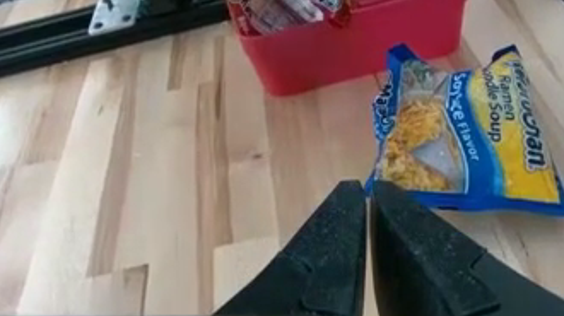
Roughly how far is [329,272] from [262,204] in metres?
0.315

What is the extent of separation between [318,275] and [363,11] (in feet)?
1.183

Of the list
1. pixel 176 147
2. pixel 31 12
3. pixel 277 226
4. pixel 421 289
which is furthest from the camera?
pixel 31 12

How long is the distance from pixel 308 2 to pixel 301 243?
34.9cm

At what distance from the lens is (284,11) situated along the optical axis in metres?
0.422

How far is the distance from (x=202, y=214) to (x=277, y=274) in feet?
1.070

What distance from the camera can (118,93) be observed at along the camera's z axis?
51.7 centimetres

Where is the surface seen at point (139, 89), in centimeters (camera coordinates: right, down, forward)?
(-13.1, -6.4, 51.4)

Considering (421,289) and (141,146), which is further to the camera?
(141,146)

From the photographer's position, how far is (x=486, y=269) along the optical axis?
6.9cm

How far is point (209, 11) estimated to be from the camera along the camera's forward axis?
0.556m

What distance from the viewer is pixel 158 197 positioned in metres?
0.411

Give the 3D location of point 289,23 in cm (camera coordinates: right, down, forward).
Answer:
(0.6, -10.6, 42.7)

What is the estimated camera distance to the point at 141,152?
1.481ft

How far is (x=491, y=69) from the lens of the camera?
35.9 cm

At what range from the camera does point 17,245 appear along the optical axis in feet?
1.355

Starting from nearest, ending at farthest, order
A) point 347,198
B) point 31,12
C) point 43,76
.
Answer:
point 347,198 → point 43,76 → point 31,12

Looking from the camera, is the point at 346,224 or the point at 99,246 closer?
the point at 346,224

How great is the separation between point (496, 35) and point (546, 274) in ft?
0.740

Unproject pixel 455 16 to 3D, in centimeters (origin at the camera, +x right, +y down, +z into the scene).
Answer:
(13.5, -11.0, 41.6)

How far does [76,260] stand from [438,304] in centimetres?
36.4

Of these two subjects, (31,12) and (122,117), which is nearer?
(122,117)

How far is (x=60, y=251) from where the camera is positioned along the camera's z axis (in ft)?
1.309
